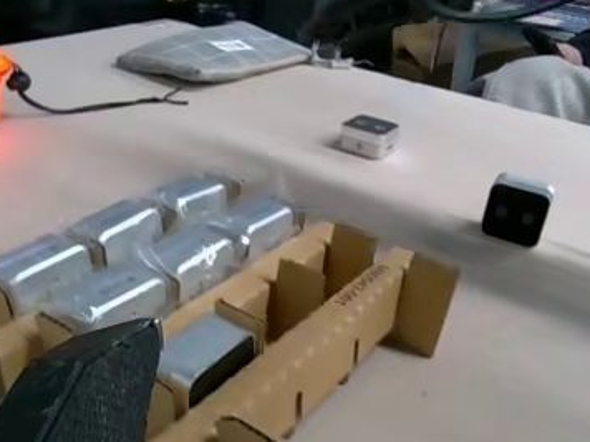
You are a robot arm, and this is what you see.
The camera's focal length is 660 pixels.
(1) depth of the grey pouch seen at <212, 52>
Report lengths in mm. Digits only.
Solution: 722
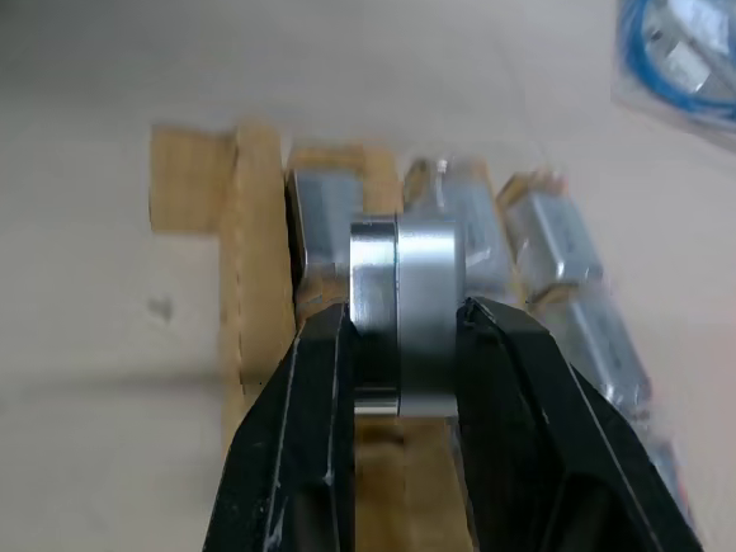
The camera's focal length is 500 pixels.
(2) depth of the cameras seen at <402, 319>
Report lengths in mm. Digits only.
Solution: 91
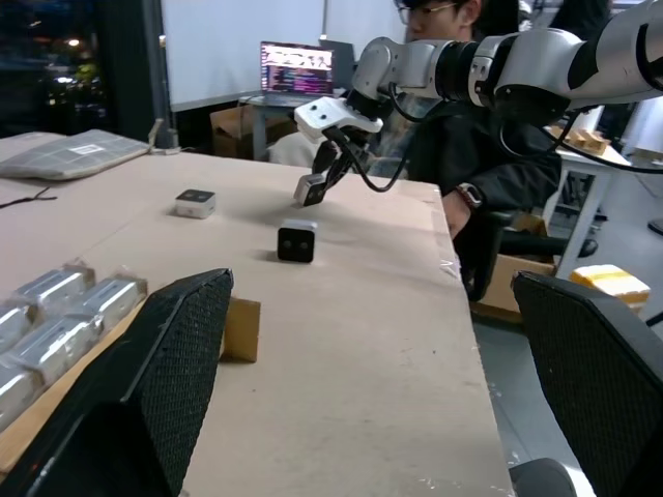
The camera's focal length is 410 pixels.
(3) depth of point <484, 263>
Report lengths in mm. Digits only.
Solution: 987
